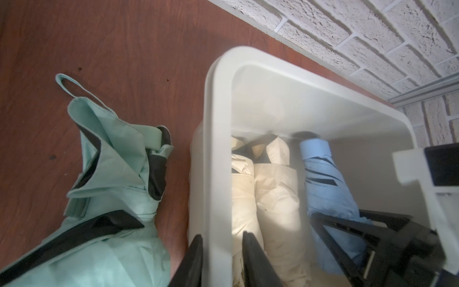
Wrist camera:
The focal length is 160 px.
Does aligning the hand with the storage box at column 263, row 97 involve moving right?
Yes.
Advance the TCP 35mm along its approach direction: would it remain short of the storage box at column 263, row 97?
Yes.
